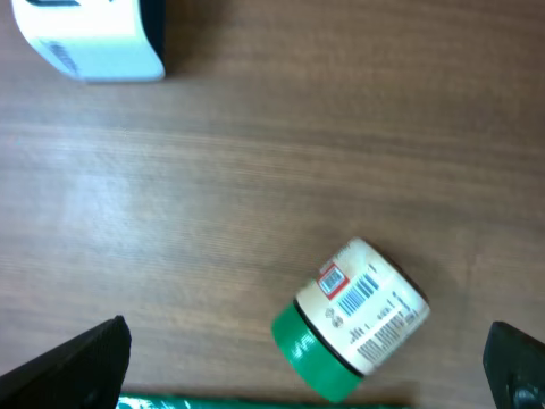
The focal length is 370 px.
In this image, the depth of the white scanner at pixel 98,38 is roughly 25.1 cm.
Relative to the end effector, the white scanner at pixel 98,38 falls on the left.
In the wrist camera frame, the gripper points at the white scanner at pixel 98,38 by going up.
